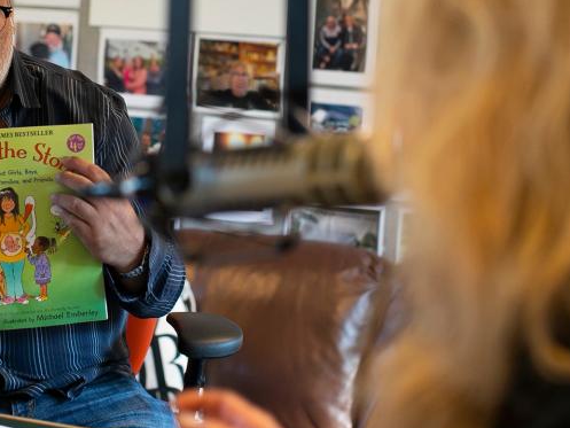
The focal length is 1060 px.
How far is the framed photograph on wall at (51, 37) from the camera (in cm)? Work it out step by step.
Opposite edges: (17, 37), (76, 37)
True size across the view ≈ 19.9 cm
Size in the image = 76 - 17 = 59 px
Distance from the camera = focal length × true size / size in the image = 1060 × 19.9 / 59 = 357.5 cm
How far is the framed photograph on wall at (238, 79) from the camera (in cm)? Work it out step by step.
Opposite edges: (196, 78), (281, 78)
True size across the view ≈ 27.3 cm
Size in the image = 281 - 196 = 85 px
Distance from the camera = focal length × true size / size in the image = 1060 × 27.3 / 85 = 340.4 cm
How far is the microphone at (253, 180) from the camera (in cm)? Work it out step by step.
Opposite edges: (83, 190), (375, 171)
True size across the view ≈ 21.8 cm
Size in the image = √((375 - 83)² + (190 - 171)²) = 293 px
Distance from the camera = focal length × true size / size in the image = 1060 × 21.8 / 293 = 78.9 cm
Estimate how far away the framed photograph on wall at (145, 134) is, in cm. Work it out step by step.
Opposite edges: (147, 111), (147, 152)
True size across the view ≈ 13.5 cm
Size in the image = 152 - 111 = 41 px
Distance from the camera = focal length × true size / size in the image = 1060 × 13.5 / 41 = 349.0 cm
